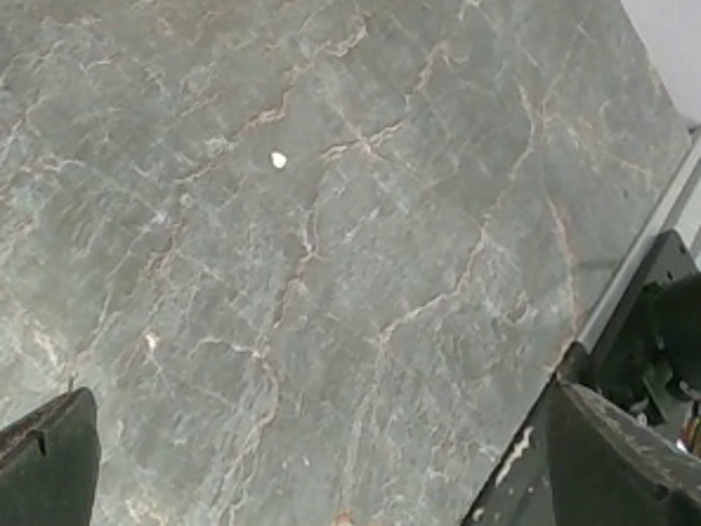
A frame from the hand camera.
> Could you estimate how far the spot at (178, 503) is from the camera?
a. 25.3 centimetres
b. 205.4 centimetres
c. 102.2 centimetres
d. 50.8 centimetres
a. 25.3 centimetres
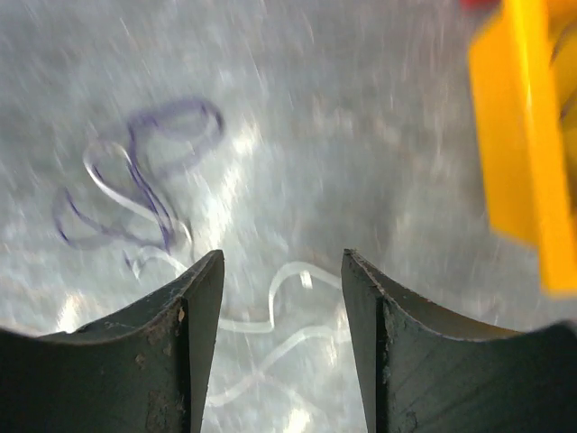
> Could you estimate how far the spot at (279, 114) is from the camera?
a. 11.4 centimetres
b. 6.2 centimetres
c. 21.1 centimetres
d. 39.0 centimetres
c. 21.1 centimetres
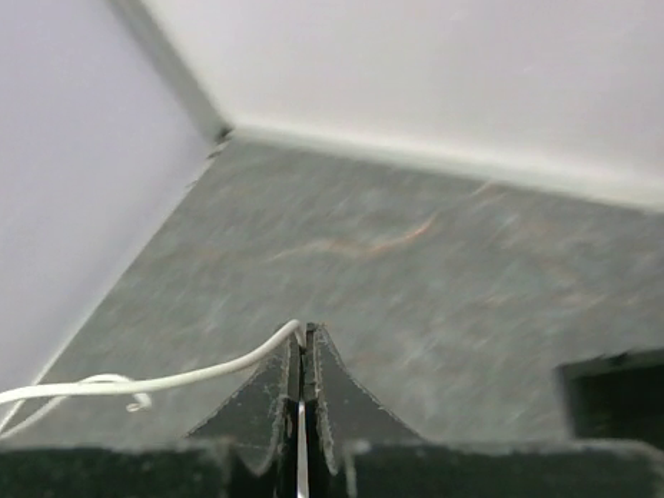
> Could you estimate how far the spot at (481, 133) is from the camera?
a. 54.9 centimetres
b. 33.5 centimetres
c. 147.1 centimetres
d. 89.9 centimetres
a. 54.9 centimetres
